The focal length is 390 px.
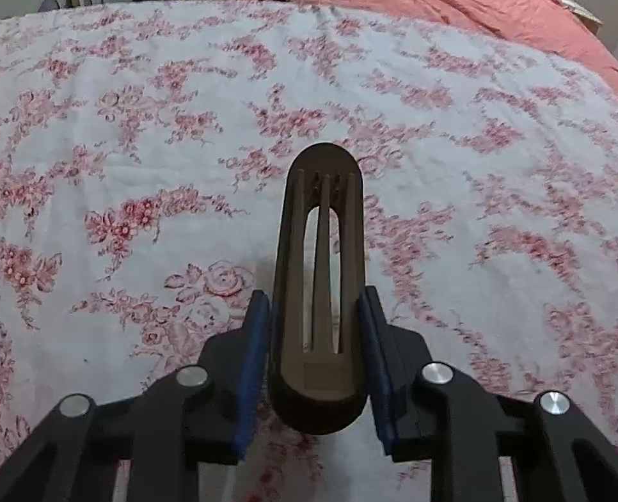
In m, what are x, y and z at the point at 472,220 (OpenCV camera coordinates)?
(0.087, -0.015, 0.198)

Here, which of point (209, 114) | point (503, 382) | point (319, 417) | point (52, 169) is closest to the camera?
point (319, 417)

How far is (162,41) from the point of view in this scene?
0.906ft

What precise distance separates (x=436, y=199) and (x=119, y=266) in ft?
0.532

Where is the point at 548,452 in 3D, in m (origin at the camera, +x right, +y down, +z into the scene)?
(0.043, 0.038, 0.055)

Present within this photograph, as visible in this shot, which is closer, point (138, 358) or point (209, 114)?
point (138, 358)

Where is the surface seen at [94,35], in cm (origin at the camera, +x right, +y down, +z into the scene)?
(-20.0, -19.1, 28.2)

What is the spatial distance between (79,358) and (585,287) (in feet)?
0.817

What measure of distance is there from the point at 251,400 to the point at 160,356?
76 mm

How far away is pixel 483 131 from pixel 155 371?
246 mm

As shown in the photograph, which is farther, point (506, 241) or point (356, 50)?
point (356, 50)

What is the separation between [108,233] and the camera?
0.555 feet

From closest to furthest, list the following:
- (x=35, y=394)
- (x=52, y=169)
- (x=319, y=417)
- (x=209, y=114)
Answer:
(x=319, y=417) < (x=35, y=394) < (x=52, y=169) < (x=209, y=114)

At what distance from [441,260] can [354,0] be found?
44.97 inches

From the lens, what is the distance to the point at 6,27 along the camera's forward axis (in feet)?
0.987

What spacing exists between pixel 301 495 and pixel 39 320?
126 millimetres

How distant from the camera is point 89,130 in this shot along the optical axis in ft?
0.681

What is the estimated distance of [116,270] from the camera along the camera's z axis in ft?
0.522

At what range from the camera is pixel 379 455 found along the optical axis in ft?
0.427

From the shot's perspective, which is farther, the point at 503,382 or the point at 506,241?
the point at 506,241

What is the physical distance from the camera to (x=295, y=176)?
152mm

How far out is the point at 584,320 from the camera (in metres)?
0.168

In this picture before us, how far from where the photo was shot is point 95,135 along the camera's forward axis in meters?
0.206
